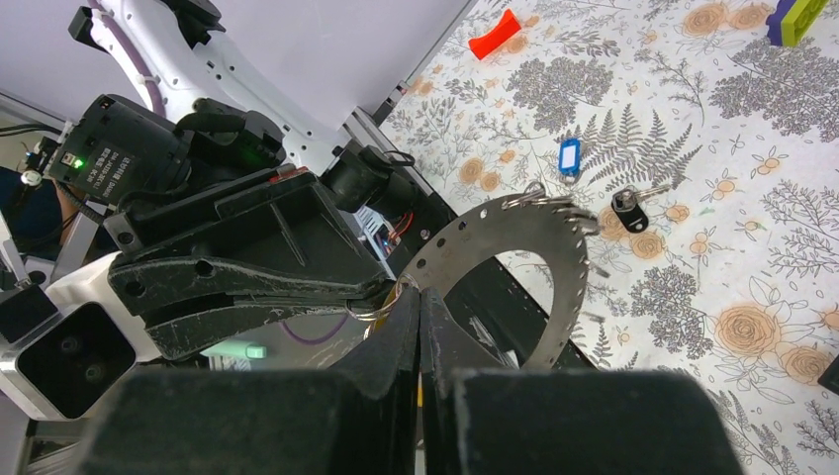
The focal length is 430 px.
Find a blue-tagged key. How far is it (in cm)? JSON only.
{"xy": [569, 148], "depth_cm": 49.2}
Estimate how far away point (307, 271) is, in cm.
17.5
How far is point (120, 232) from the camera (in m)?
0.190
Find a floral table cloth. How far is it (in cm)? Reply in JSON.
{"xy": [698, 108], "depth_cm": 41.7}
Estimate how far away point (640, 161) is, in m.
0.437
